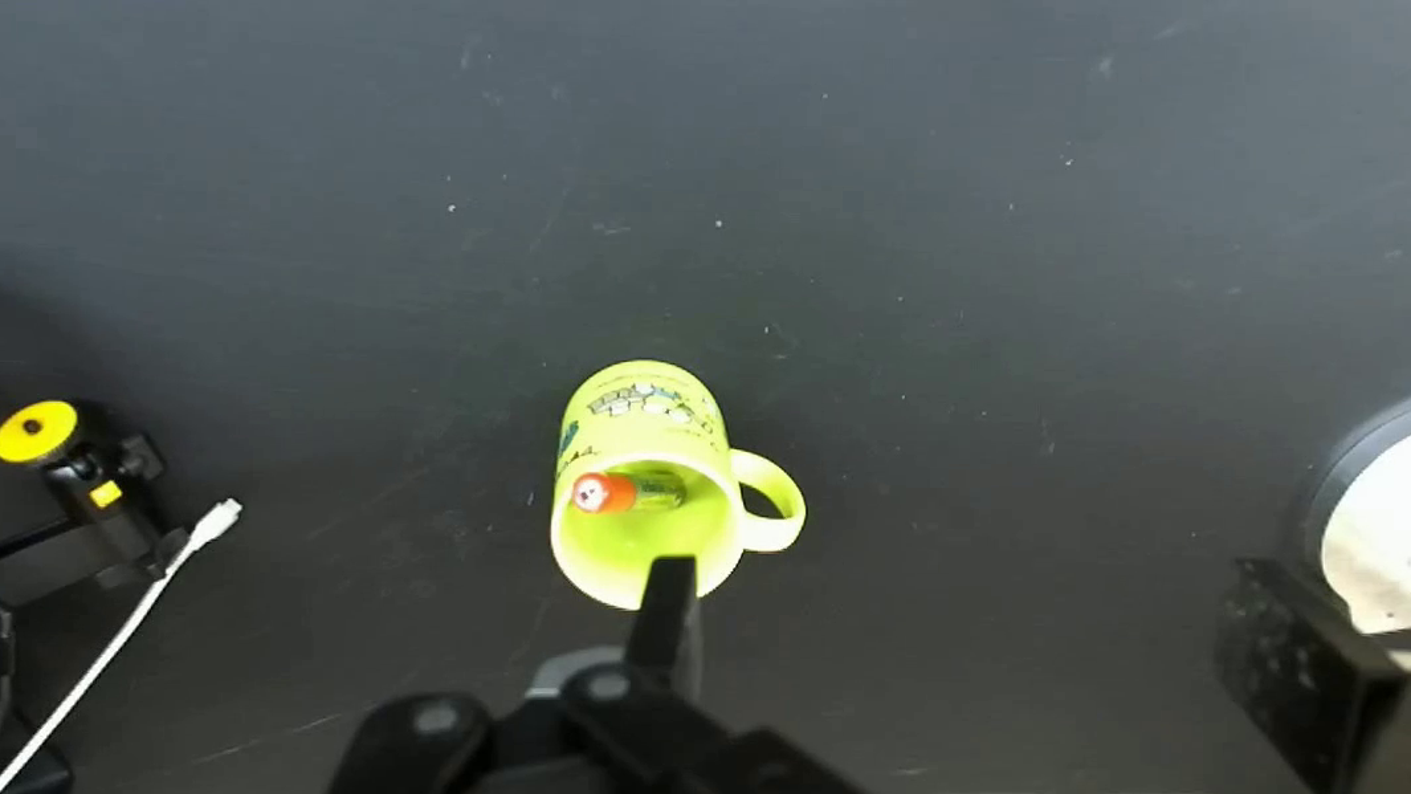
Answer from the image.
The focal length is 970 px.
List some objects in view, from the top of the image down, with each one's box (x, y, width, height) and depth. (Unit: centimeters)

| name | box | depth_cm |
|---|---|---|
| yellow-green mug | [551, 361, 255, 249] | 44.0 |
| orange marker | [572, 472, 113, 42] | 39.2 |

